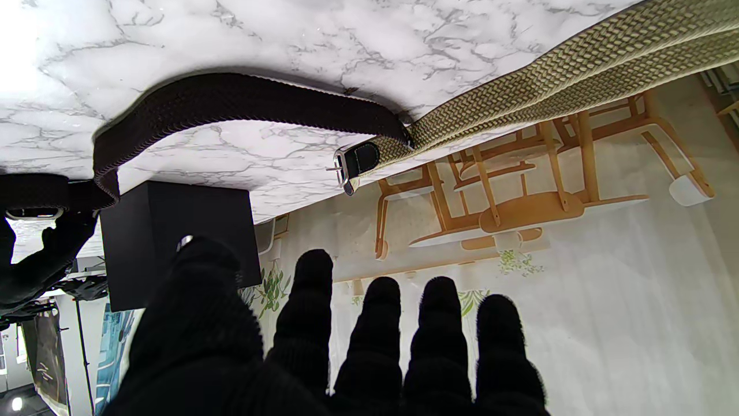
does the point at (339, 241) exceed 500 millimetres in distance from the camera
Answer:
yep
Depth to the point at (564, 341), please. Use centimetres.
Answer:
approximately 54.6 centimetres
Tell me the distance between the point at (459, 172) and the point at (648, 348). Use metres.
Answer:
approximately 0.431 metres
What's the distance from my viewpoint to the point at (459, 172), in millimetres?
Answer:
approximately 672 millimetres
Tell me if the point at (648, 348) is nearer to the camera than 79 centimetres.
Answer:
yep
